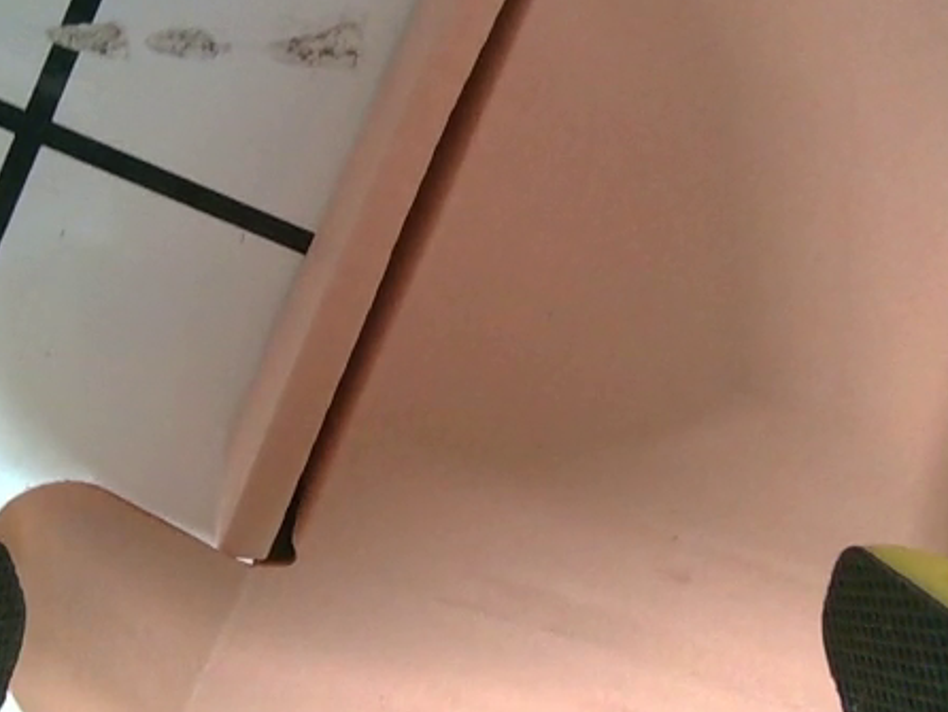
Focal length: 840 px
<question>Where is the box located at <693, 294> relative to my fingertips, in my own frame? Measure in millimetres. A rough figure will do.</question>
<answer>36 millimeters to the right, then 21 millimeters up, then 30 millimeters forward</answer>
